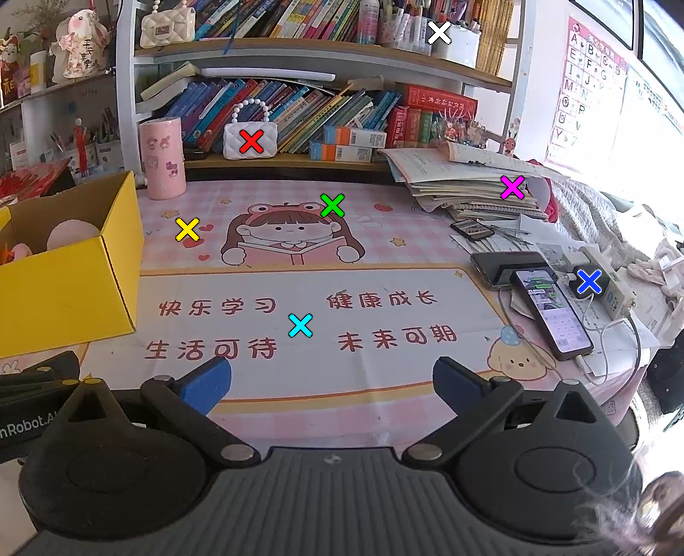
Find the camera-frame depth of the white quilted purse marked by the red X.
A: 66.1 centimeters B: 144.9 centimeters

A

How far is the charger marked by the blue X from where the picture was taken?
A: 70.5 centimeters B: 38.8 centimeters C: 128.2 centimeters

B

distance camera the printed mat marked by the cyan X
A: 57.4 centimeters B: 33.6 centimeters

B

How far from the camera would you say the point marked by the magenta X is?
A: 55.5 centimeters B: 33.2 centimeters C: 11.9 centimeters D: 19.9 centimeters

A

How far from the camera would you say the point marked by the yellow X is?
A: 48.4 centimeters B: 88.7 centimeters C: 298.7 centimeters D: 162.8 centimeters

A

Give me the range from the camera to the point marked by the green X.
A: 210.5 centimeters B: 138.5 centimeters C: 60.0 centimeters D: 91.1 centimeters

C

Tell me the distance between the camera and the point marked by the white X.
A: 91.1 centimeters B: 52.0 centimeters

B

